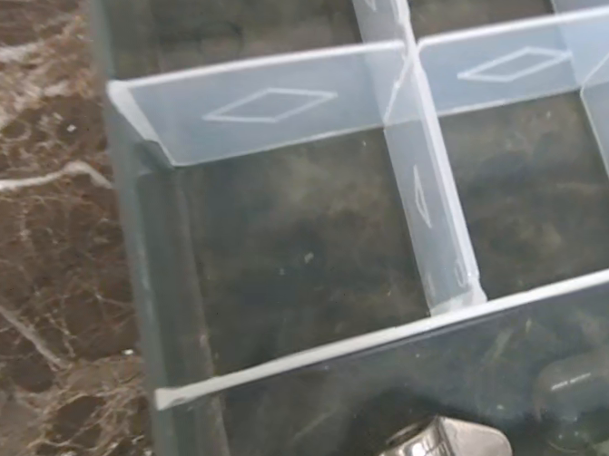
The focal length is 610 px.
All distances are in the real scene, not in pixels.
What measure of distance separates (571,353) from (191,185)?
0.131m

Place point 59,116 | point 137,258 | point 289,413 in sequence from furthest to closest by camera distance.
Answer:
point 59,116, point 289,413, point 137,258

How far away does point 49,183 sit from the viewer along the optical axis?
205 millimetres

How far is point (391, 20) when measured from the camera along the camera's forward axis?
6.27 inches

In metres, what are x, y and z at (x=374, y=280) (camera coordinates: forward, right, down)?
(0.195, 0.024, 0.016)

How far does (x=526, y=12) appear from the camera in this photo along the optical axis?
0.213 m

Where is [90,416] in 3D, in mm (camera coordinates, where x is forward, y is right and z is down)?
(191, -59, 50)

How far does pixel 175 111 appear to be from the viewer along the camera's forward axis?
0.166 metres

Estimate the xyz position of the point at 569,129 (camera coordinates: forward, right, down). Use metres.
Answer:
(0.204, 0.094, -0.033)

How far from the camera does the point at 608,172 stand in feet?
0.653

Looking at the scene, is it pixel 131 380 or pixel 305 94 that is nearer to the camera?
pixel 305 94

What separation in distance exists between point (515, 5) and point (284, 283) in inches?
4.92

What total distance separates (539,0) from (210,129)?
12.9cm

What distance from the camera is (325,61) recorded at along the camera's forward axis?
153 millimetres

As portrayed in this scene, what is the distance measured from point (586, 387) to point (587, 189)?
62 millimetres

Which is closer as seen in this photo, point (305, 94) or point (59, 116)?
point (305, 94)

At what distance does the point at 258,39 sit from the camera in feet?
0.697

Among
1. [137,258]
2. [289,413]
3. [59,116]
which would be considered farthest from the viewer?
[59,116]

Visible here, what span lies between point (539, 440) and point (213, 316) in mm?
106

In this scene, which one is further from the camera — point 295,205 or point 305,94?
point 295,205

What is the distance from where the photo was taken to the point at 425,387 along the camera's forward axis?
18.8 centimetres

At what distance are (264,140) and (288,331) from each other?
5.6 cm

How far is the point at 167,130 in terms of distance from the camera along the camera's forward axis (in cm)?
17.6
